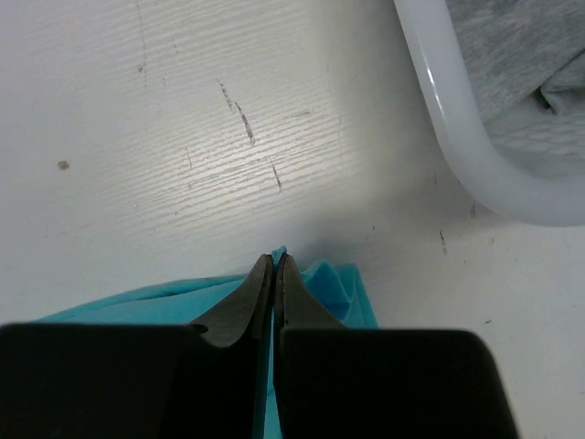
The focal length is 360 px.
**Tell me how far into the scene the point at (430, 94) sits, measured from the camera.**
~10.5 cm

**Between the point at (190, 234) and the point at (69, 89), how far is it?**
~11.0 cm

**Checking: how far is the point at (190, 234) from my camera right now?**
~21.2 cm

**Depth of the point at (4, 316) from the viewer?**
~21.9 cm

